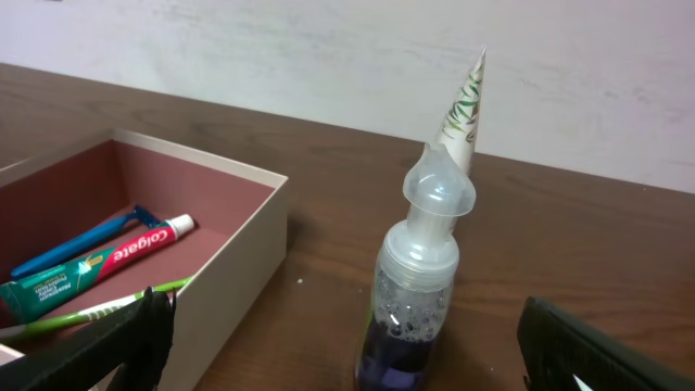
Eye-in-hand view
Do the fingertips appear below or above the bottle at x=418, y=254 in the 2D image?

Below.

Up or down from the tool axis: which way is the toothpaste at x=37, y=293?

down

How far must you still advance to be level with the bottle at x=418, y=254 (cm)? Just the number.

7.1

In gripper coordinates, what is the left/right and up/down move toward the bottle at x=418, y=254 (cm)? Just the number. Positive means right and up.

+3.5, -2.6

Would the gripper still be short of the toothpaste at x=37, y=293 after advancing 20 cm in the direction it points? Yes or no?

No.

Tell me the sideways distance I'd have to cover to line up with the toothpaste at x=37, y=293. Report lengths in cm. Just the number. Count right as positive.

-23.3

